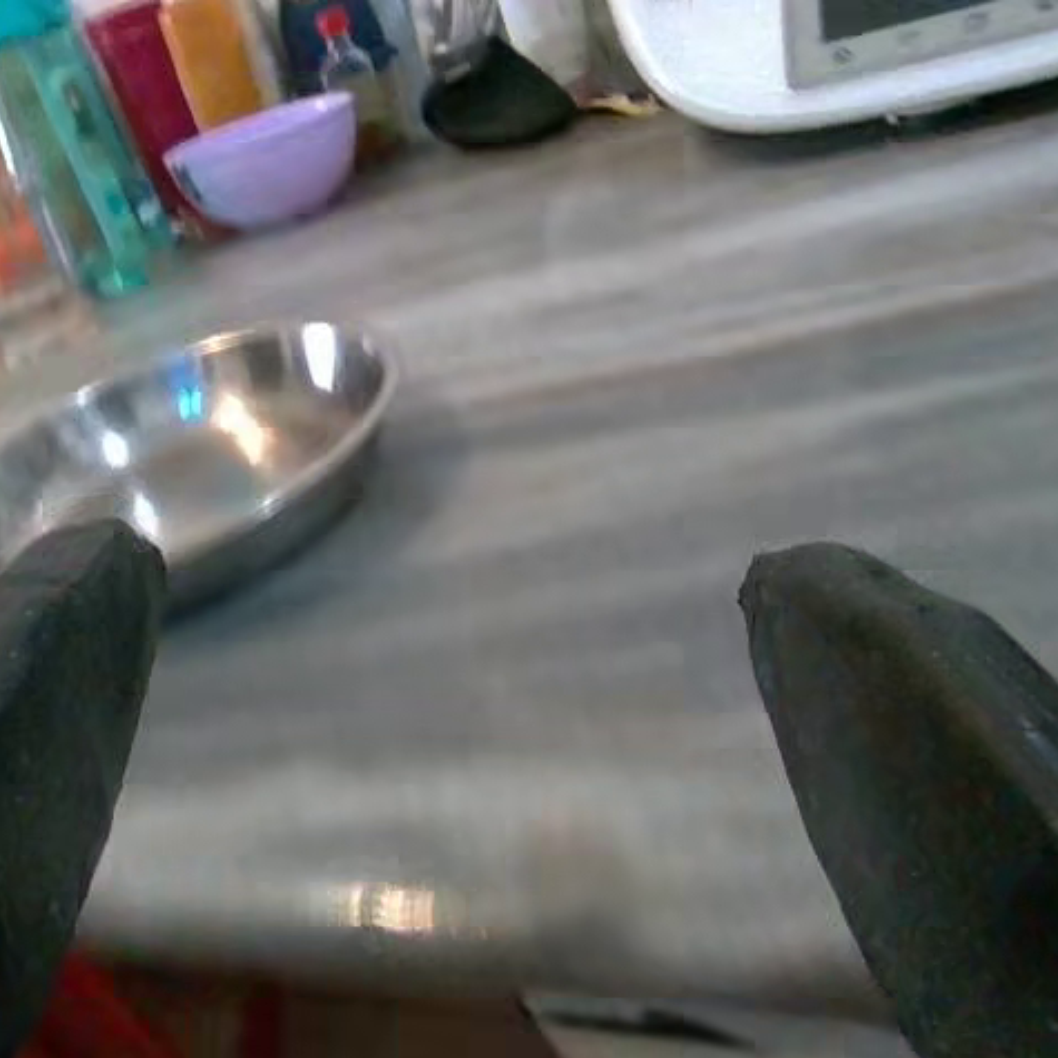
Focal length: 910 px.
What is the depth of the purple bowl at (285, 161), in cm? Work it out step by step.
Real size: about 11.7 cm
Edges: (188, 194), (355, 139)
Size in the image = sqrt((355 - 188)^2 + (194 - 139)^2) = 176 px
Depth = focal length * real size / size in the image = 910 * 11.7 / 176 = 60.5 cm
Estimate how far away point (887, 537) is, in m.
0.18
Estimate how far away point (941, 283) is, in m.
0.26
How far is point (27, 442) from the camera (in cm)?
31.6
